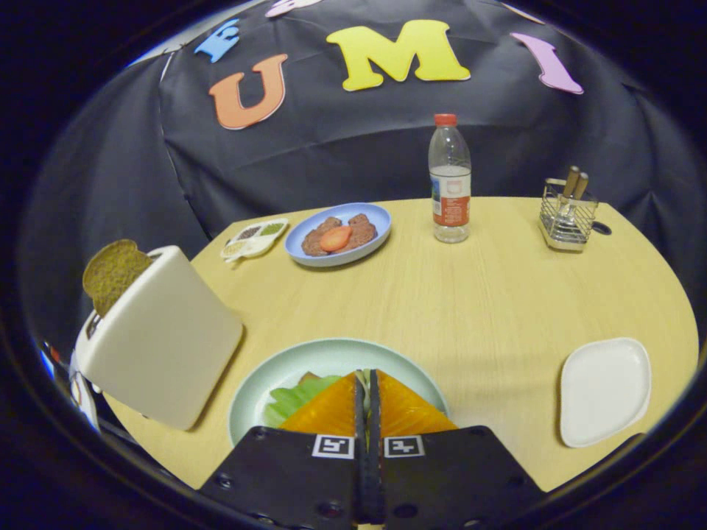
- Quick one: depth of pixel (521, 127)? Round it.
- About 41 centimeters from the camera.
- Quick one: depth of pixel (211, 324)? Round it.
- About 24 centimeters from the camera.
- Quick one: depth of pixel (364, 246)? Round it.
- About 37 centimeters from the camera.
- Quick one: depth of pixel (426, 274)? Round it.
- About 33 centimeters from the camera.
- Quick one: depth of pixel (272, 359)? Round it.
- About 21 centimeters from the camera.
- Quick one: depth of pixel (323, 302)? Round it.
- About 33 centimeters from the camera.
